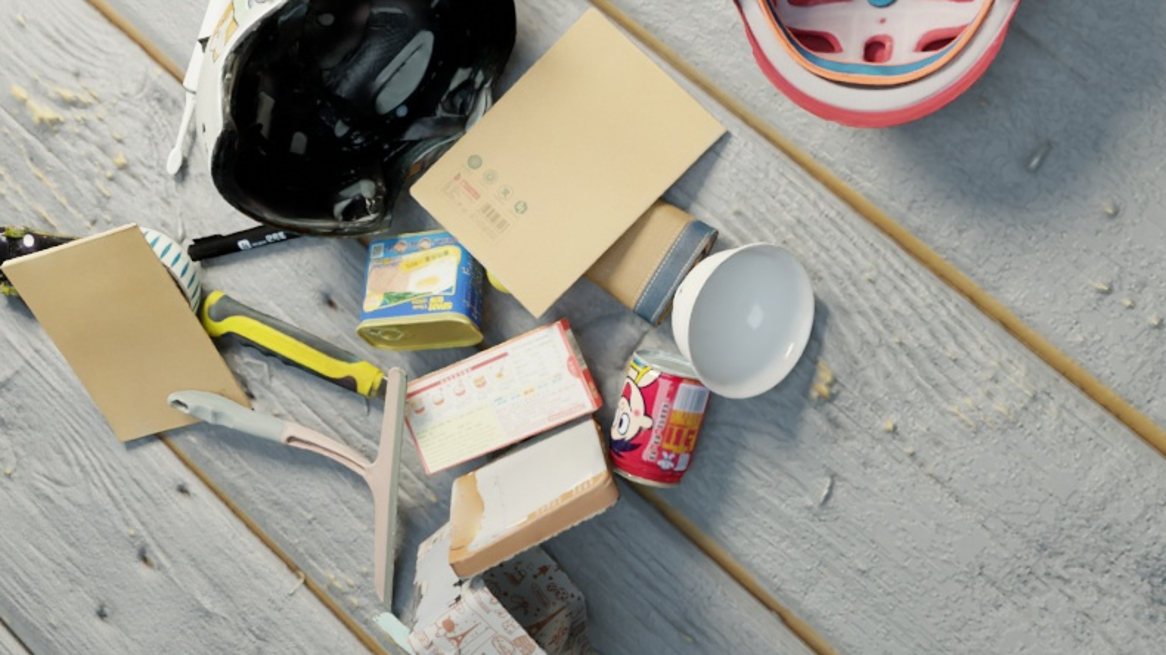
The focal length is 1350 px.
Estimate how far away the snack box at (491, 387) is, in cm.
109.4
